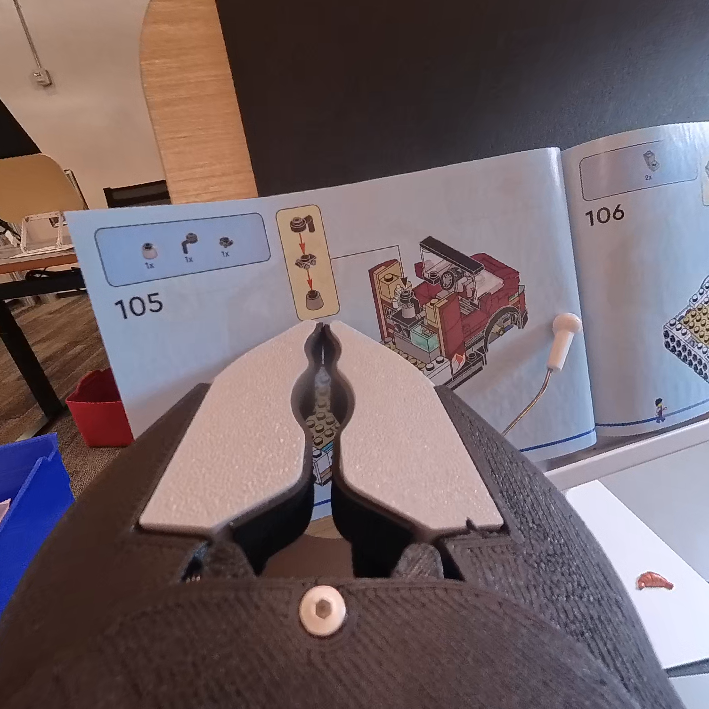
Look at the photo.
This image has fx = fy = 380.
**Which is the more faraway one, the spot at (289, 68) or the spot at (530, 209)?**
the spot at (530, 209)

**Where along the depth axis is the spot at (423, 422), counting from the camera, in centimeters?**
9 cm

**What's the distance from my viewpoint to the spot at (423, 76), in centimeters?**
15 cm

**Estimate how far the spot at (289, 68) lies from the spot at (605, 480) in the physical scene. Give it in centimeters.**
41 cm

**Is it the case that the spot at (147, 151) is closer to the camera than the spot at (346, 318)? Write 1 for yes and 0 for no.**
0

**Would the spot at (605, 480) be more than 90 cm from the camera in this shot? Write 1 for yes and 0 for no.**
0

